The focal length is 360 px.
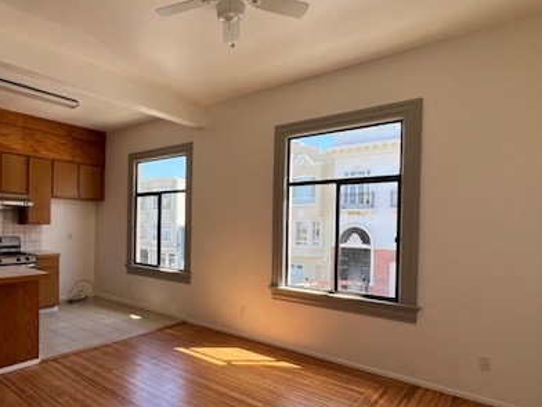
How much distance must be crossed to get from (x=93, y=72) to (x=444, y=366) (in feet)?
13.3

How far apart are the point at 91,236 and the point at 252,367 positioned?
421 centimetres

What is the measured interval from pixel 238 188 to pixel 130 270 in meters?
2.45

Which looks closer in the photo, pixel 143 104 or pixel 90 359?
pixel 90 359

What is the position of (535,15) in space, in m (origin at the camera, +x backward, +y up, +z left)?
(-3.00, 1.30, -1.81)

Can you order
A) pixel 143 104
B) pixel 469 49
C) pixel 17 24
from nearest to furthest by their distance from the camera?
pixel 17 24 < pixel 469 49 < pixel 143 104

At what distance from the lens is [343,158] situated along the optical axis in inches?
148

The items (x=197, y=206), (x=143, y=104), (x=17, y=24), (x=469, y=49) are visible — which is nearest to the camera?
(x=17, y=24)

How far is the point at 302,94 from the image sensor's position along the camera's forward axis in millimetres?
3981

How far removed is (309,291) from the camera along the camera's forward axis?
379 cm

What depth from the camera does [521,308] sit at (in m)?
2.90

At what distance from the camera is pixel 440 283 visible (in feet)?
10.5

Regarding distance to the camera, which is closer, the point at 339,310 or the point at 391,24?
the point at 391,24

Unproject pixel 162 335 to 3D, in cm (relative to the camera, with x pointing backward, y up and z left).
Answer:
(-409, -158, 131)

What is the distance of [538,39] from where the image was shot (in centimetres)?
298

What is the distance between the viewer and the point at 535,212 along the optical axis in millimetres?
2916

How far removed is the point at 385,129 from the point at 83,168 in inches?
179

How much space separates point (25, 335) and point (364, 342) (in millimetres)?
3160

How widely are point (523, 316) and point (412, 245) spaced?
0.87 meters

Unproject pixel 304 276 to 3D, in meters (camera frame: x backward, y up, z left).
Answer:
(-3.92, -0.79, -0.33)

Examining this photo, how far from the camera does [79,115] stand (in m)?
4.95

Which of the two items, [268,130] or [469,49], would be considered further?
[268,130]

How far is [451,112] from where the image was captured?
324cm
